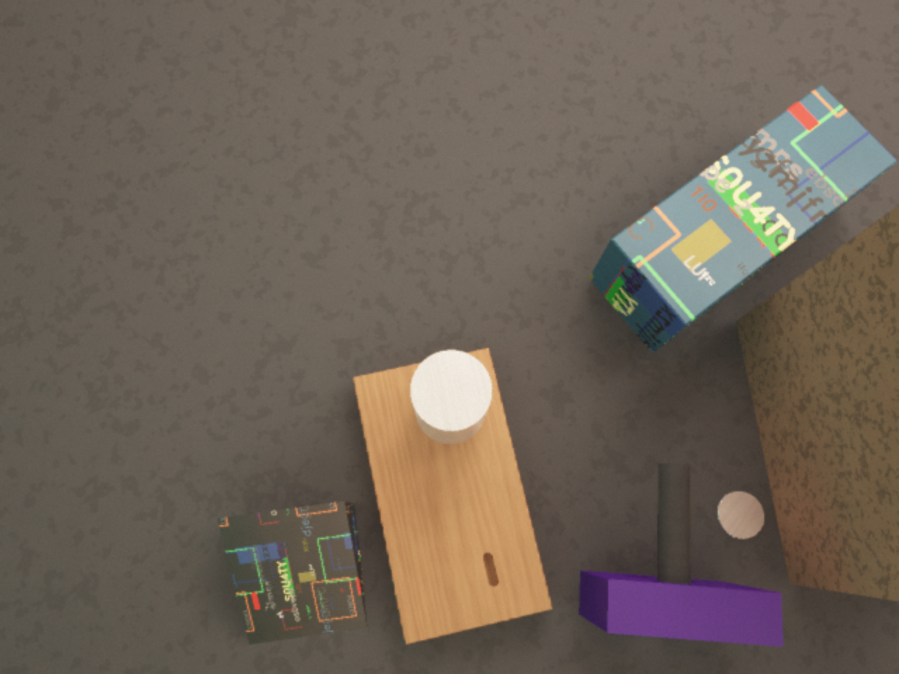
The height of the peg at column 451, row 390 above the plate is 2.2 in.
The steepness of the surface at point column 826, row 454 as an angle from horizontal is 90 degrees.
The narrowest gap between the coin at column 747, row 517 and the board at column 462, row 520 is 3.9 in.
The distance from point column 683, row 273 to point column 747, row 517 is 5.4 in.
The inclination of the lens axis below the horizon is 76 degrees.
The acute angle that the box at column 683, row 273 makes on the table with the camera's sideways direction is 37 degrees.
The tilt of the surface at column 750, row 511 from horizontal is 0 degrees.
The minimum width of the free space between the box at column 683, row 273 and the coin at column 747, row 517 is 3.3 in.
